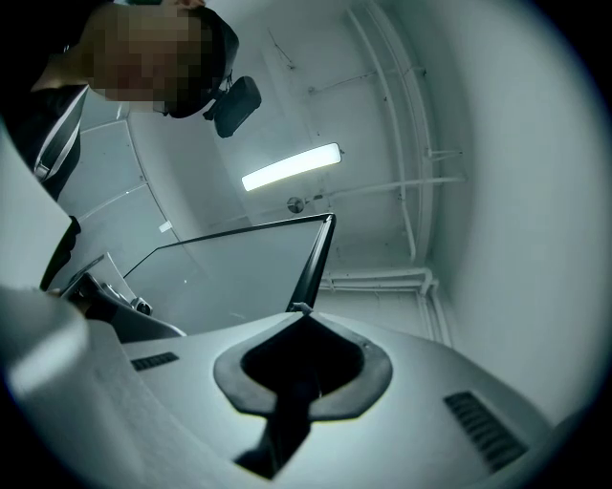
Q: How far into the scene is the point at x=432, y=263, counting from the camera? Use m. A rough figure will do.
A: About 1.72 metres
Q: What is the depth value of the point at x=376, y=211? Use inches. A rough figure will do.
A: About 72 inches
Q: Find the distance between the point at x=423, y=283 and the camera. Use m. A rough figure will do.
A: About 1.40 metres
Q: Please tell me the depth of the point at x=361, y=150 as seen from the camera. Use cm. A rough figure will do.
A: About 150 centimetres
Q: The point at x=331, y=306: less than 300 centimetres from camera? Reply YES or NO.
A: YES
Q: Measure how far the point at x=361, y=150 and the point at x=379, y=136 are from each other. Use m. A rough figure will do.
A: About 0.27 metres
